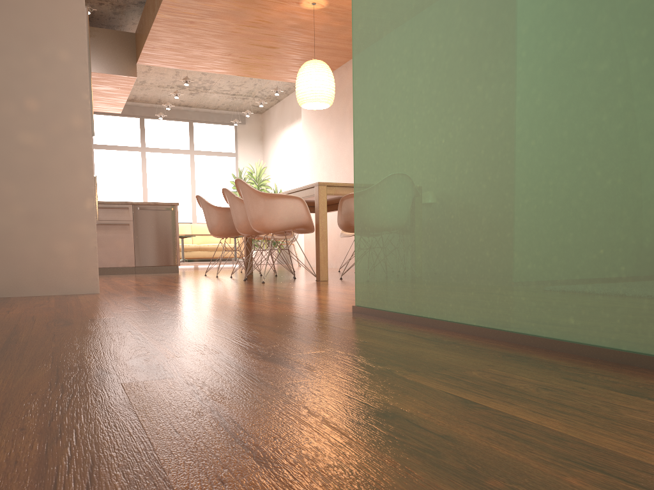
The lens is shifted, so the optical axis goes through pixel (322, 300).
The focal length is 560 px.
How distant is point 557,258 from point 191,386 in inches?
35.1

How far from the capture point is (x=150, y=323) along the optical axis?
2.02 metres

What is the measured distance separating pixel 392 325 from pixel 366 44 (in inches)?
41.5

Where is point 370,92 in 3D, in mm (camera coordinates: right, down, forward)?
(177, -762, 2074)

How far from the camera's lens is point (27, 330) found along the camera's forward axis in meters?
1.87

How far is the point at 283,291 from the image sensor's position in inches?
138

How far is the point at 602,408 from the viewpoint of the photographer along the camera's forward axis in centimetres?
87

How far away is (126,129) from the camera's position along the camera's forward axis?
1167 cm

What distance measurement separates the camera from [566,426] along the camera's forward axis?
778mm

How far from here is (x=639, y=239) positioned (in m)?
1.15

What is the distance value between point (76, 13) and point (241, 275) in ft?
10.4

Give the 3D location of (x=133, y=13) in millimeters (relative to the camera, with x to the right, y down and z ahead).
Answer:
(-2478, -3755, 7395)

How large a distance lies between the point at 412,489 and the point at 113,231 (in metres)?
6.94

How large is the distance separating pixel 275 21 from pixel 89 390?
6.13m

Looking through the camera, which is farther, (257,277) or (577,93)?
(257,277)

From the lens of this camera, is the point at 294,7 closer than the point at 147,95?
Yes

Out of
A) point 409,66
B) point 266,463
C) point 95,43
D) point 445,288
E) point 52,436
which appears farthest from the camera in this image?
point 95,43

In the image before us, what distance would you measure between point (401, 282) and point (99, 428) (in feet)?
4.32

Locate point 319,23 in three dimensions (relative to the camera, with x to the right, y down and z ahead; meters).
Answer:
(-0.03, -3.10, 6.32)

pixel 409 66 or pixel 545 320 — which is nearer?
pixel 545 320

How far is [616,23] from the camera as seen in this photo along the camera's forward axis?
1169 millimetres

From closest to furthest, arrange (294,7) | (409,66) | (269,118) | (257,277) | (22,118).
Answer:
(409,66) → (22,118) → (257,277) → (294,7) → (269,118)

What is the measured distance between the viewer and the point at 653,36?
110cm
